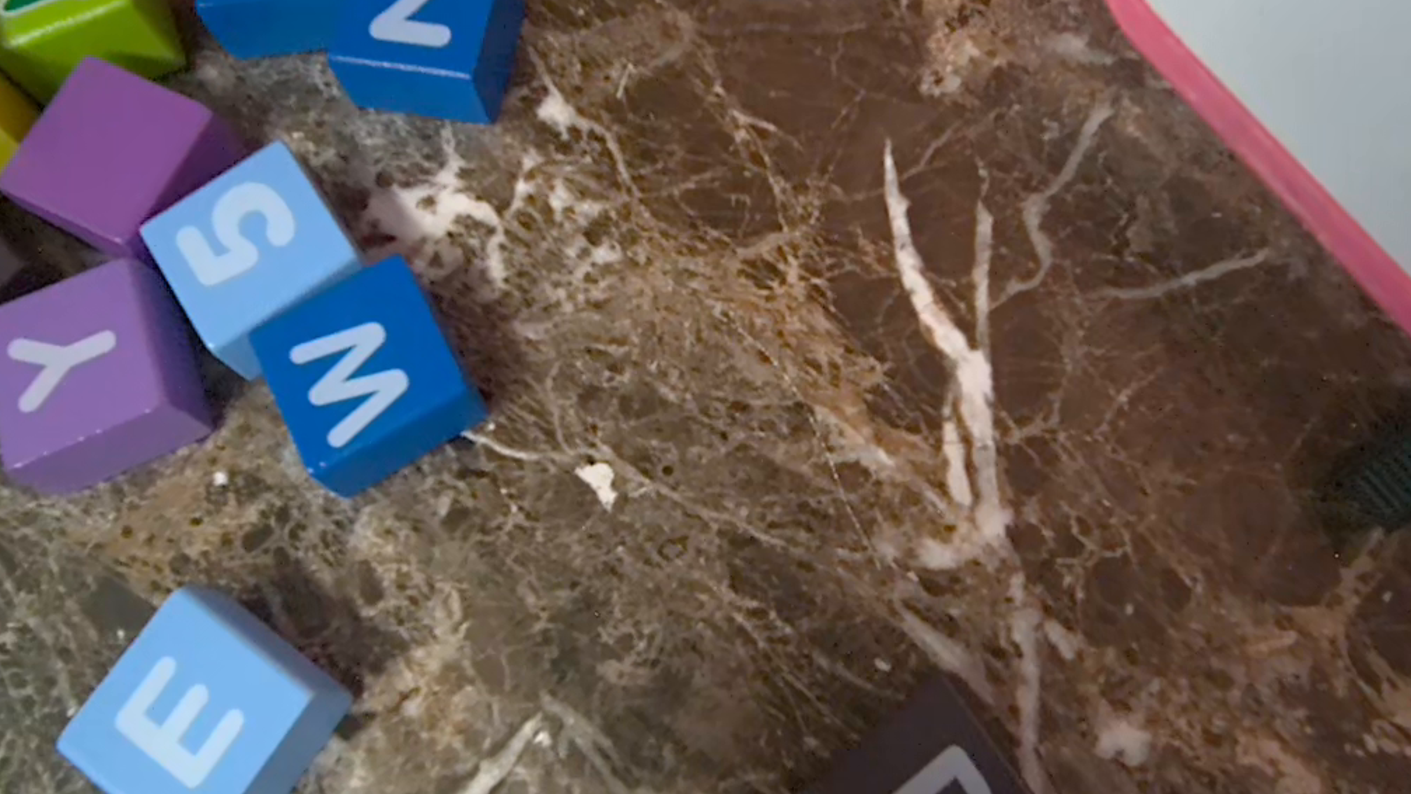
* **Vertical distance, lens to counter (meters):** 0.168
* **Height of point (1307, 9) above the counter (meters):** 0.042
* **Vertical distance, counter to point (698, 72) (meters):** 0.000
